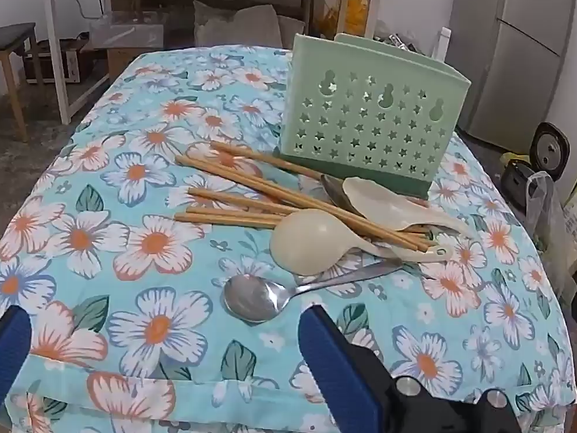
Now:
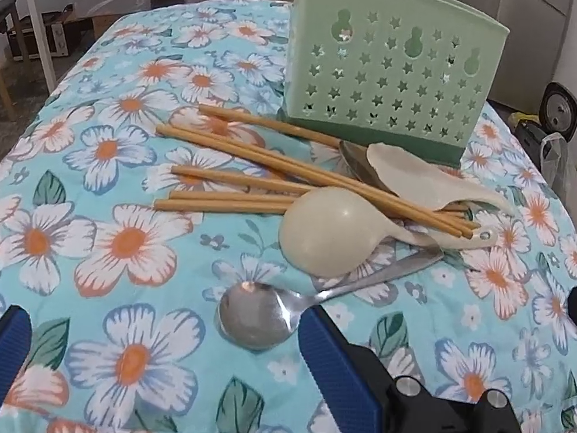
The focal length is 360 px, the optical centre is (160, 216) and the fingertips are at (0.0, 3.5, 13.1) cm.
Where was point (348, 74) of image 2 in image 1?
[332, 121]
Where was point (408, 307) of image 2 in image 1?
[370, 301]
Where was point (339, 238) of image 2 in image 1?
[316, 247]
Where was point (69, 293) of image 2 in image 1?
[109, 277]
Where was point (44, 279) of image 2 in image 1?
[88, 267]
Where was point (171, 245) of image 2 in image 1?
[188, 246]
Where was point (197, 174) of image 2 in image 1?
[208, 195]
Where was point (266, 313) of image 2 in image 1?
[258, 297]
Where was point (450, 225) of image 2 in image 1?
[409, 242]
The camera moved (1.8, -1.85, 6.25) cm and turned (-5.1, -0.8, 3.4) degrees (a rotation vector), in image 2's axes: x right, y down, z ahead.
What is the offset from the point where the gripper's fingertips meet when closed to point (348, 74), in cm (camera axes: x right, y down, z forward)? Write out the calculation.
In image 1: (332, 121)
Lens distortion: too large to triangulate
Estimated depth ~ 21.8 cm
Right of the camera ~ 13.5 cm
Down from the camera ~ -10.2 cm
From the fingertips = (right, down, depth) - fingertips = (13.5, -10.2, 21.8) - (0.0, 3.5, 13.1) = (13.5, -13.7, 8.7) cm
Would closing now pinch that exact spot? no
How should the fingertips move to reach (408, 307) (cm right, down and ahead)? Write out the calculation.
In image 1: (370, 301)
Lens distortion: too large to triangulate
Estimated depth ~ 15.9 cm
Right of the camera ~ 13.7 cm
Down from the camera ~ 5.1 cm
From the fingertips = (right, down, depth) - fingertips = (13.7, 5.1, 15.9) - (0.0, 3.5, 13.1) = (13.7, 1.6, 2.8) cm
Would closing now pinch that exact spot? no
